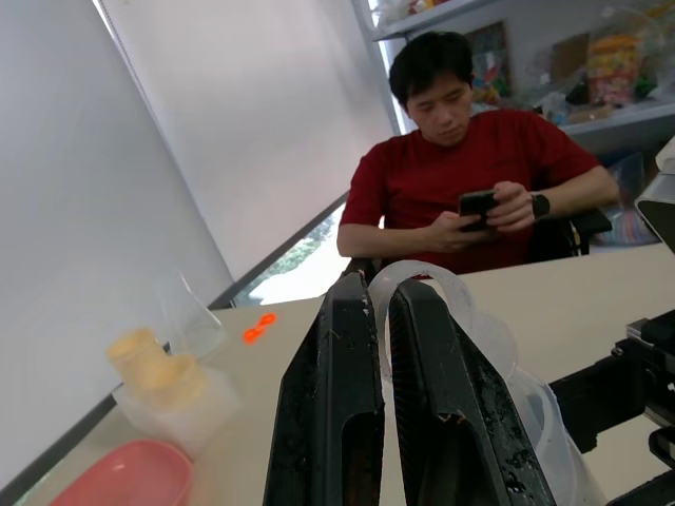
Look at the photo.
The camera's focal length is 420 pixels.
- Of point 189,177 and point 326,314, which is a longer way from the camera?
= point 189,177
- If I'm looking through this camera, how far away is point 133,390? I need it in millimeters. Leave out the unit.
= 449
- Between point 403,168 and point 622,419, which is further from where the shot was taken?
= point 403,168
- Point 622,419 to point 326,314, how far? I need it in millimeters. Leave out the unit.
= 129
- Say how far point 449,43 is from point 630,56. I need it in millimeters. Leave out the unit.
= 770
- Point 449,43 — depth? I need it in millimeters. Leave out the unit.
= 924
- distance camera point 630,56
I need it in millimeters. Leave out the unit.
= 1287
